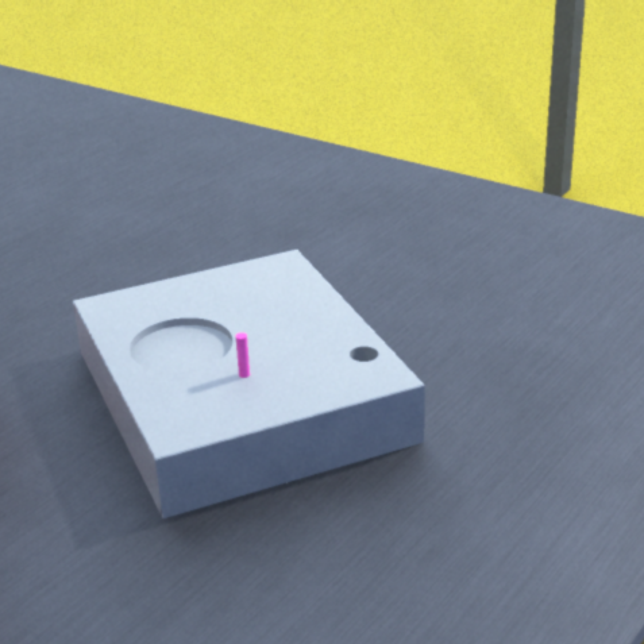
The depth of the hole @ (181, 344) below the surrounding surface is 0.4 cm.
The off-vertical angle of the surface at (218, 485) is 0°.
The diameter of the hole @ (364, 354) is 1.2 cm.
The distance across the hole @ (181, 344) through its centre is 4.5 cm.
